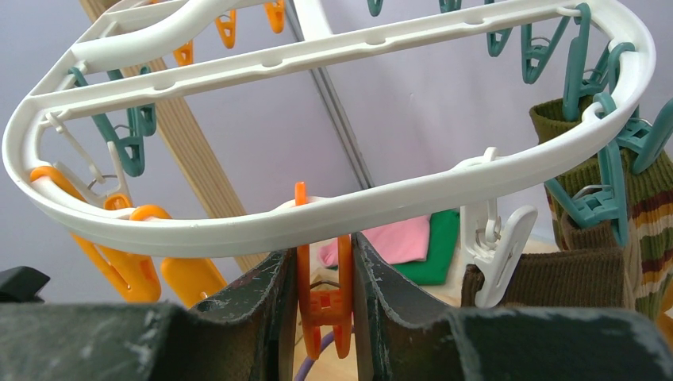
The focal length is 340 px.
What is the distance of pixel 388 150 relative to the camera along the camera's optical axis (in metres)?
0.829

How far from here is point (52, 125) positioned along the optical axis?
7.01 inches

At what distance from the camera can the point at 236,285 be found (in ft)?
0.287

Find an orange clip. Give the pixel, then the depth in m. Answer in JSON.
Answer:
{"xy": [322, 305], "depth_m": 0.124}

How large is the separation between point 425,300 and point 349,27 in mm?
709

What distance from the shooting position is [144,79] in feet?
0.622

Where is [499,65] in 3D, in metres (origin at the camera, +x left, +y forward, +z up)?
(-0.244, 0.510, 0.190)

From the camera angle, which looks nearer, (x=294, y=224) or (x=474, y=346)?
(x=474, y=346)

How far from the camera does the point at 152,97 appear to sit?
0.189 metres

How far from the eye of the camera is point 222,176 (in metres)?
0.480

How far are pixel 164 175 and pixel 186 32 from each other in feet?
1.709

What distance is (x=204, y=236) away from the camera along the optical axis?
11.2 cm

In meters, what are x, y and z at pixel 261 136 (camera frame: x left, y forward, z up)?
(0.174, 0.792, 0.129)

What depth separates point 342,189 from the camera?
95.2cm

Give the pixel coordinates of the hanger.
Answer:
(397, 202)

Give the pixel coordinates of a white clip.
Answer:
[496,237]

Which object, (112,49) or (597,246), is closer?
(597,246)

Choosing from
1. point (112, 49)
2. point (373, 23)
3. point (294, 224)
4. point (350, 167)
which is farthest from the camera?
point (350, 167)

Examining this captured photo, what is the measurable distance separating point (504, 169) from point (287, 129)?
2.439 ft

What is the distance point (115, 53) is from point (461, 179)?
0.243 metres
